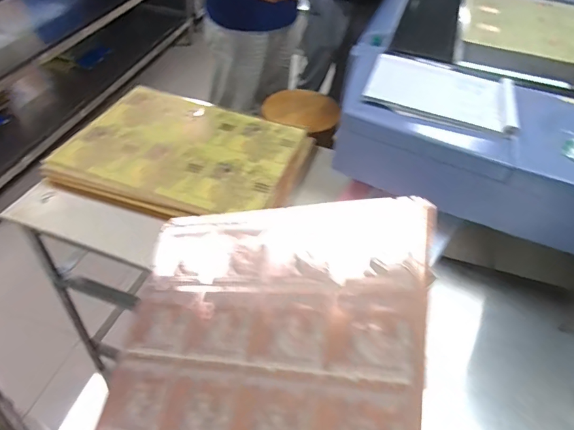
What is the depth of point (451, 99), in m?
0.894
